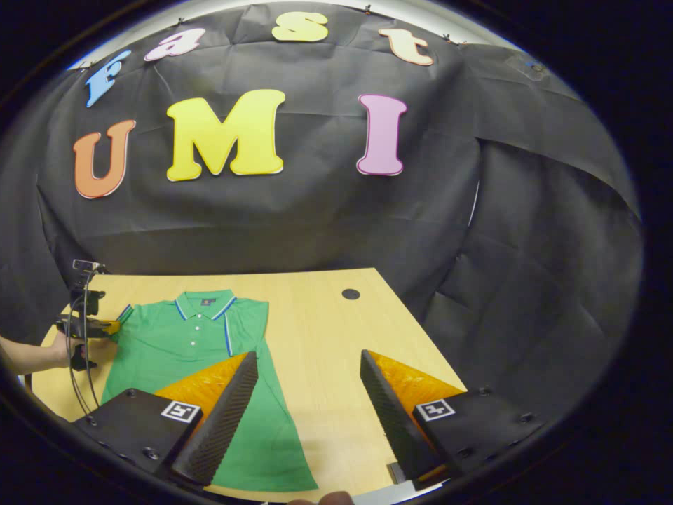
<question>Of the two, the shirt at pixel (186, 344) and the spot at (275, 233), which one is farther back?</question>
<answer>The spot at (275, 233)</answer>
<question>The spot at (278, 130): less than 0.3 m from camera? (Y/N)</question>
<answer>N</answer>
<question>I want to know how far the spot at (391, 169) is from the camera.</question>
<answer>Roughly 0.638 m</answer>
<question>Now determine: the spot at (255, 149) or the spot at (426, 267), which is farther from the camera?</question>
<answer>The spot at (426, 267)</answer>
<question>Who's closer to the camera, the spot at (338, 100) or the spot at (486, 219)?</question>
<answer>The spot at (338, 100)</answer>
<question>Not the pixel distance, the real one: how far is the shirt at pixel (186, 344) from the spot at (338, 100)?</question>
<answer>Roughly 0.832 m</answer>
